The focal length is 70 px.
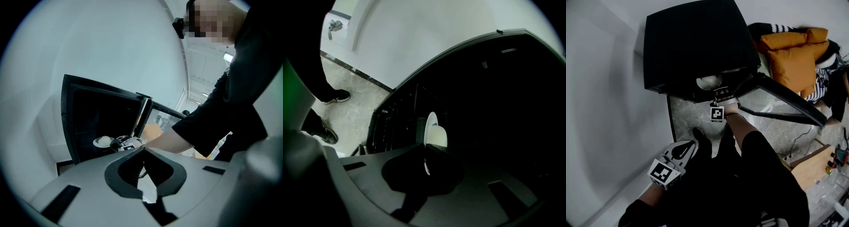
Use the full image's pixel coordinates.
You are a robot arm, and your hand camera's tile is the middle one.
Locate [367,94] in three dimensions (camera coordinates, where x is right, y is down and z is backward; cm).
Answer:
(-59.3, -18.3, -55.1)

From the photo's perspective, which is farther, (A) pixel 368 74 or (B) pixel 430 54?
(A) pixel 368 74

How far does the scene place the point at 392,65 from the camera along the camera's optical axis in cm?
44.6

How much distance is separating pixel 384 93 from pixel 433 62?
751 millimetres

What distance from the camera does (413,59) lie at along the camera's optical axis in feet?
1.331

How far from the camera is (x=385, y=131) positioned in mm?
553

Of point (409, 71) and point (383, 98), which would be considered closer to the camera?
point (409, 71)

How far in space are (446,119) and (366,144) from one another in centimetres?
66.4

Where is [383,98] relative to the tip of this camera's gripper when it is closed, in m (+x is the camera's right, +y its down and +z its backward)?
(-0.475, -0.216, -0.575)

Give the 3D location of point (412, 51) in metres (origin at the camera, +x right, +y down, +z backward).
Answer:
(-0.085, -0.410, -0.353)

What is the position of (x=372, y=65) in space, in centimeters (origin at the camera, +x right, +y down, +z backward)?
(-45.8, -40.4, -41.4)

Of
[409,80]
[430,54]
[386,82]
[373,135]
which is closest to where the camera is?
[409,80]

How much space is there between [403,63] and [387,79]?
0.843ft

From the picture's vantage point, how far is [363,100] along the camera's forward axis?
50.9 cm

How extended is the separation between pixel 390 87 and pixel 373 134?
508mm

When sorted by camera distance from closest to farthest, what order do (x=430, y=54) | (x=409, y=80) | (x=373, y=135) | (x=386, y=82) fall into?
(x=409, y=80) → (x=430, y=54) → (x=373, y=135) → (x=386, y=82)

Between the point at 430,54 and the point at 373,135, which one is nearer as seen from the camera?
the point at 430,54

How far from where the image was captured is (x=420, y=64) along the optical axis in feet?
1.454

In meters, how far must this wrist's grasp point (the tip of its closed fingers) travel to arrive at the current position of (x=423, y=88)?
0.194

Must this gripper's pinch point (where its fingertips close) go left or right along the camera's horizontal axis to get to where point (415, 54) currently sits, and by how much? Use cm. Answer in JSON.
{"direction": "left", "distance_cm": 6.2}

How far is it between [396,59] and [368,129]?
0.640 meters

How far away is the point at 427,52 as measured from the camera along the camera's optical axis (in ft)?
1.193

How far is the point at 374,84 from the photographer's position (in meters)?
0.618

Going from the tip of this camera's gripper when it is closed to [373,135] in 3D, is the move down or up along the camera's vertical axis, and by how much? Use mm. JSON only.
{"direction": "down", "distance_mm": 141}

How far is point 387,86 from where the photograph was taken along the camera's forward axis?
25.81 inches

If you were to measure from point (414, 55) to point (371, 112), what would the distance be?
62.4 cm

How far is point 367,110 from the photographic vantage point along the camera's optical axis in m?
0.530
